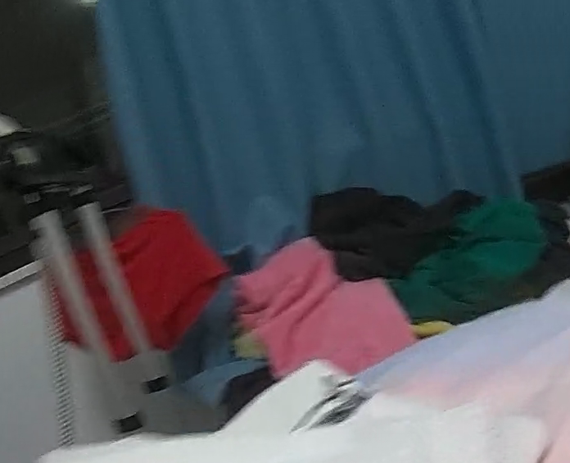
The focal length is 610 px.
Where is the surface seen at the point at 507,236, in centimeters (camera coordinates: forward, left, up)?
(115.0, -43.4, -0.1)

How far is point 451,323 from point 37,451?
1291 mm

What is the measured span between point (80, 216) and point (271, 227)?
0.51 m

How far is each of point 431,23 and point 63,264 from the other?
118.3cm

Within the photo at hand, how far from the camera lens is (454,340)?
22.52 inches

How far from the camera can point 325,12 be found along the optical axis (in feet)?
5.36

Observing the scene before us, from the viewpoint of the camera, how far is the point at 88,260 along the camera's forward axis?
4.255ft

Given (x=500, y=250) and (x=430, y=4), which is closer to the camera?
(x=500, y=250)

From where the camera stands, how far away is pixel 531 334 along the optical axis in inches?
20.54

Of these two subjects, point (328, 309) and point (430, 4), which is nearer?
point (328, 309)

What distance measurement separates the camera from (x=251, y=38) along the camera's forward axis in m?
1.61

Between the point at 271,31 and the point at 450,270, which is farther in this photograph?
the point at 271,31

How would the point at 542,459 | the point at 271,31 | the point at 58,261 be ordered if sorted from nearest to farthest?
the point at 542,459
the point at 58,261
the point at 271,31

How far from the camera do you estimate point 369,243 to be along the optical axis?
1.36 metres

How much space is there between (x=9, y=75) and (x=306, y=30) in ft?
2.97

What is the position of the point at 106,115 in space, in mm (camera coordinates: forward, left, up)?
(1726, 521, 352)

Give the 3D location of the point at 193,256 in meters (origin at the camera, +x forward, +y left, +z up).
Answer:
(1.302, 0.195, -0.049)

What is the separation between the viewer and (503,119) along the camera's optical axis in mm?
1641

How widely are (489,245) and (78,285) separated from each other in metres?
0.79

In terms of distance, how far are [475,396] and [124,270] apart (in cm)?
98.8

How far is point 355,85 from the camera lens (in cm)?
164.5

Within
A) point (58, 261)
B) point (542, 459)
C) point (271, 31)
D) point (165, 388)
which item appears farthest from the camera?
point (271, 31)

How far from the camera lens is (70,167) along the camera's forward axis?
1227 millimetres
